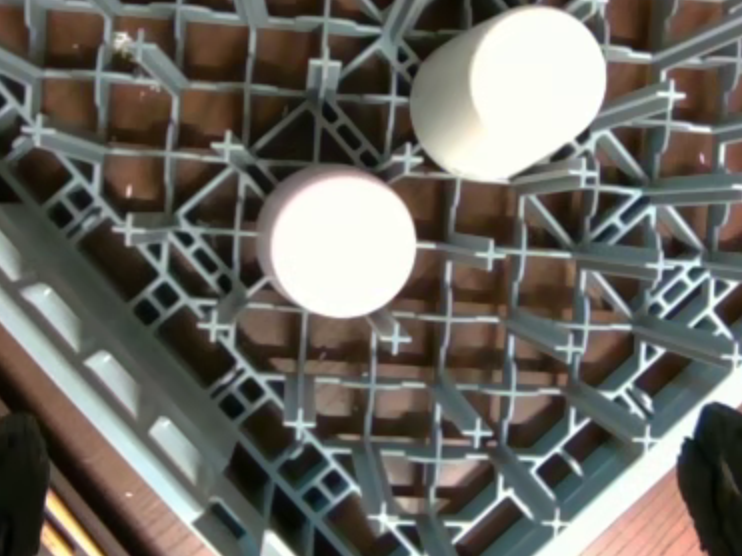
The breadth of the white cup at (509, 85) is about 6.0 centimeters.
